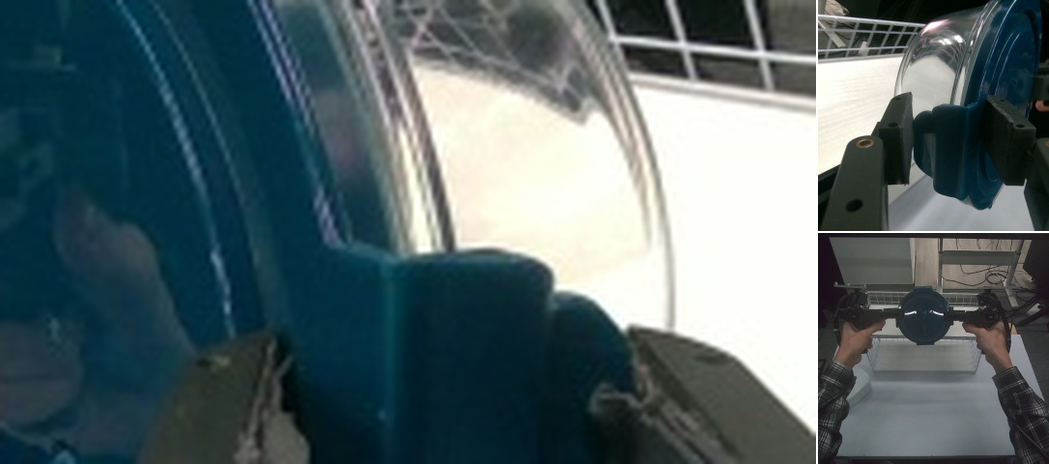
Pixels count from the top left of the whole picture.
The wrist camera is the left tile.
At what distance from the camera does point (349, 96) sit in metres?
0.096

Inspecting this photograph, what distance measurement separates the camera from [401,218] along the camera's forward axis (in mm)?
94

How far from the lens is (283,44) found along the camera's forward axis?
9.6 cm

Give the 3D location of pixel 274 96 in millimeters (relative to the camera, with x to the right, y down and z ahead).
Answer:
(-13, -12, 97)

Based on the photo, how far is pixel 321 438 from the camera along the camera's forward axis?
92 millimetres

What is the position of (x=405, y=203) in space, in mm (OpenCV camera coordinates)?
(0, -2, 95)

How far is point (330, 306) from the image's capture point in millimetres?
90

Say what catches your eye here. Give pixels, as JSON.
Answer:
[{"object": "clear bowl", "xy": [523, 96]}]

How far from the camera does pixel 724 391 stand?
0.087 m

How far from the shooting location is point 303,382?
9.4 centimetres

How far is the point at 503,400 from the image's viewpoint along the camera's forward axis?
0.296 feet
